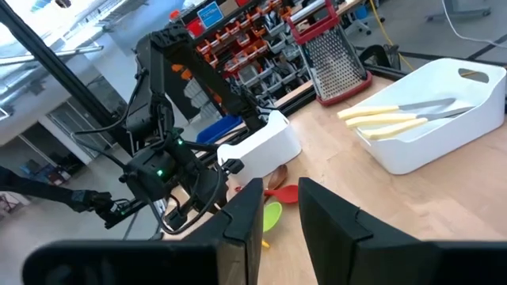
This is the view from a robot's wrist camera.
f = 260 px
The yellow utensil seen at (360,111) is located 39.0 cm from the end effector's fingertips.
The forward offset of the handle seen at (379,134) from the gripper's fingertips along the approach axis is 25.5 cm.
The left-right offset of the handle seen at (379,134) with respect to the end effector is 16.9 cm to the right.
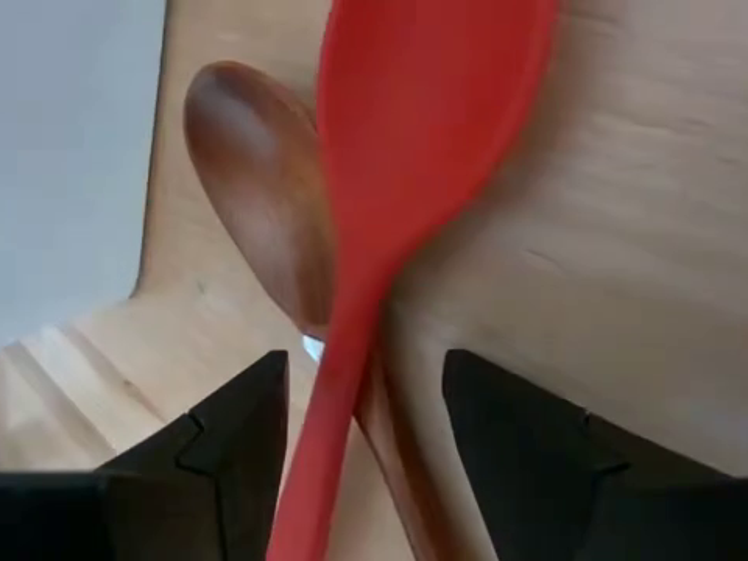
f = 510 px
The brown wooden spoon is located 5.4 cm from the end effector's fingertips.
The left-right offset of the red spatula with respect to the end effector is 0.8 cm to the right.
